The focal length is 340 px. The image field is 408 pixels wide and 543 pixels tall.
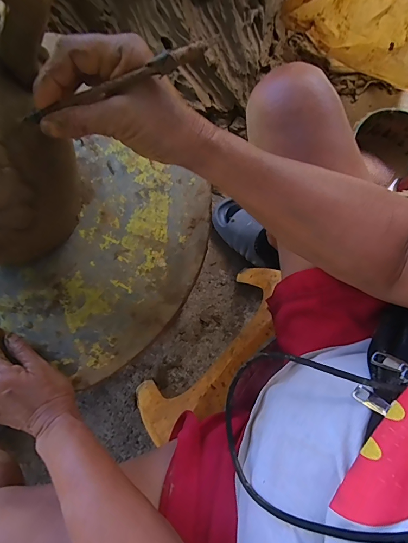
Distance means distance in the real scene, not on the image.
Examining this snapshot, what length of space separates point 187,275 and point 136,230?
8.4cm

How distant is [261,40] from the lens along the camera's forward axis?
64.2 cm

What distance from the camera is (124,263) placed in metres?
0.415

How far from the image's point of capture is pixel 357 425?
0.254 metres

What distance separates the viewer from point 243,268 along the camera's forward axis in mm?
769

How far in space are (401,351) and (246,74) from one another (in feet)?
1.916

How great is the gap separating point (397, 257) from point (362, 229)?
3.9 cm

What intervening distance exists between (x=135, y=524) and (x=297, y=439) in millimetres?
147

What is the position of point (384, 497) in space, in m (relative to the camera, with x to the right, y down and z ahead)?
(0.112, 0.140, 0.212)

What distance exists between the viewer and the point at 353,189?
10.64 inches

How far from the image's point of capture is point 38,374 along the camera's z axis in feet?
1.173

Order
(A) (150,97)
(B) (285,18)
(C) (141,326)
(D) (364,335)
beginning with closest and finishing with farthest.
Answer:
(A) (150,97), (D) (364,335), (C) (141,326), (B) (285,18)

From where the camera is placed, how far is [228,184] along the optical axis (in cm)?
26.6

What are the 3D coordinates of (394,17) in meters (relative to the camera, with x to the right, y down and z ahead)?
(0.385, -0.515, 0.694)

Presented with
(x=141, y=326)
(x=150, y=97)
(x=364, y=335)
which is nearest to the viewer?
(x=150, y=97)

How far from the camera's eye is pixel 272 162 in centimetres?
25.8

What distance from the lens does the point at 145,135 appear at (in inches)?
9.13

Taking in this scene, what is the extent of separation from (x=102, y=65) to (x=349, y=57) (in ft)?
2.755

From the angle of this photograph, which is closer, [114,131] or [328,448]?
[114,131]

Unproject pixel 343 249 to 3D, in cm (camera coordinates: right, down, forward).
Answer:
(11.2, -1.8, 27.5)

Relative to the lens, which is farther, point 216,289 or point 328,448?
point 216,289

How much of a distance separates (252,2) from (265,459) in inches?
28.70

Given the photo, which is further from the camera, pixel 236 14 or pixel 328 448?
pixel 236 14
